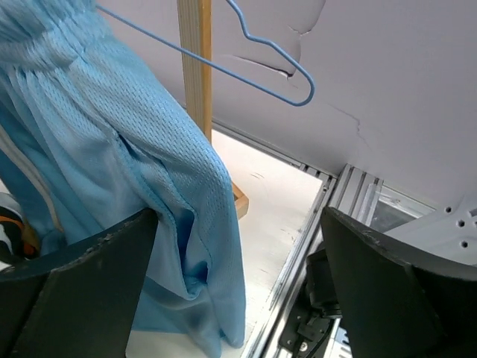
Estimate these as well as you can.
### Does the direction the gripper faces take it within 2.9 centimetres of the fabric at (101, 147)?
no

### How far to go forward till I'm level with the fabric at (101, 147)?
Roughly 0.9 centimetres.

